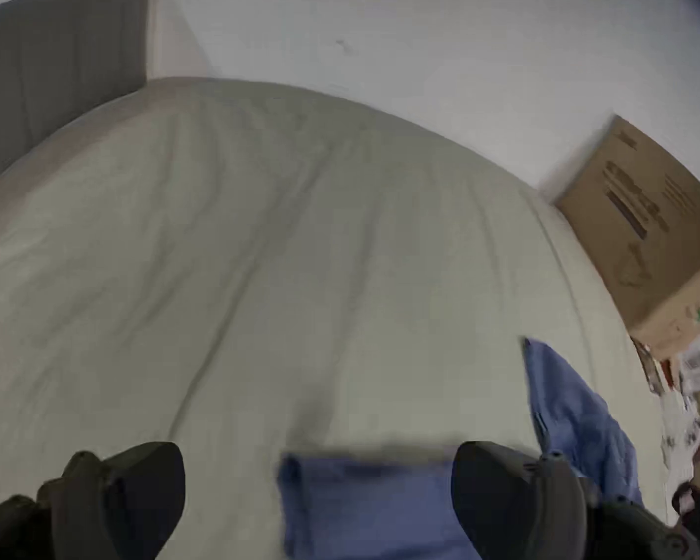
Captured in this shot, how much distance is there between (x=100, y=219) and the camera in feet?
0.676

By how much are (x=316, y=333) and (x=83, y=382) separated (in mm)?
175

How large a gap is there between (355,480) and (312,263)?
0.180 meters

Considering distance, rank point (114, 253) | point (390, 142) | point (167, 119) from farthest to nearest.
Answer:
point (390, 142)
point (167, 119)
point (114, 253)

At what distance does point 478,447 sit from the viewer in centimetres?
7.7

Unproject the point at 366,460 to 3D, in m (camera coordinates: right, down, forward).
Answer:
(0.013, 0.115, 0.156)

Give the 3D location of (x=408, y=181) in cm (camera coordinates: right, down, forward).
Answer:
(9.6, -16.2, 44.2)

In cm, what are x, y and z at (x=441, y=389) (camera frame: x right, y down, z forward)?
(7.7, 8.7, 21.1)

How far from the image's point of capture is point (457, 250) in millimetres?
353

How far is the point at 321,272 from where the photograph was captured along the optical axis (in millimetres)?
248

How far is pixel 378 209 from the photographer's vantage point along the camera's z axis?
0.349 metres

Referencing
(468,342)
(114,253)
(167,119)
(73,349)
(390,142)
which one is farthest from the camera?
(390,142)

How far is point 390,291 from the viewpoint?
0.261 m

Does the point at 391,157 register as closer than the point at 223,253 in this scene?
No

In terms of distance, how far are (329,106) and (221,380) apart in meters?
0.697

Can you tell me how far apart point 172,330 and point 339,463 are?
0.145 m

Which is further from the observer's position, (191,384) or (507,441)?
(507,441)

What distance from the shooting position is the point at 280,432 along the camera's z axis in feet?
0.495

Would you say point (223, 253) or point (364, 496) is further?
point (223, 253)

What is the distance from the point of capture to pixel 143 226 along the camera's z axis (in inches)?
8.56

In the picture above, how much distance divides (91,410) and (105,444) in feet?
0.082

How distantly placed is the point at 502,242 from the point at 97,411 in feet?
1.766

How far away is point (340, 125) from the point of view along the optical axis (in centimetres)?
54.1
